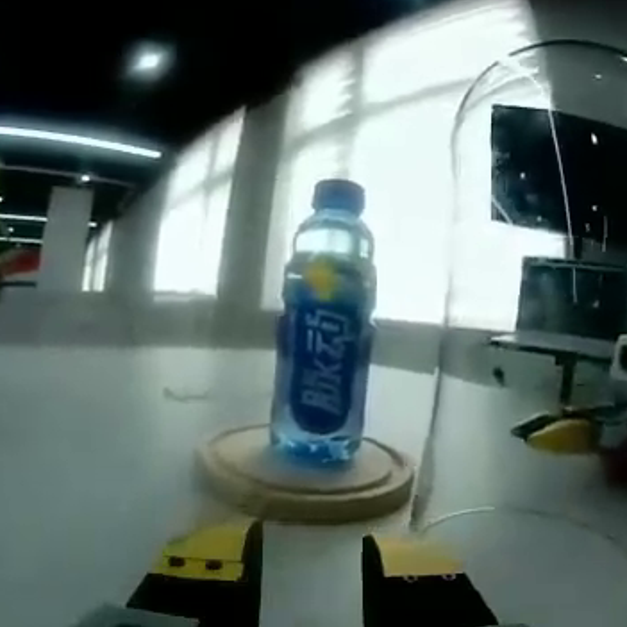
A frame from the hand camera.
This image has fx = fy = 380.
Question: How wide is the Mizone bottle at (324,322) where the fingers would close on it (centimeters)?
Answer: My estimate is 6.9 cm.

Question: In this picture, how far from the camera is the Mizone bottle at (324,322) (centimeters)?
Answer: That's 25.1 cm.

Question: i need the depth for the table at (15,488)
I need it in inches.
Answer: The depth is 7.1 in.

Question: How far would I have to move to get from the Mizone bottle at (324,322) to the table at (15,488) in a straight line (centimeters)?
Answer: About 24.9 cm, straight-line.

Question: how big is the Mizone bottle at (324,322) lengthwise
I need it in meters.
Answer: I'd guess 0.209 m.

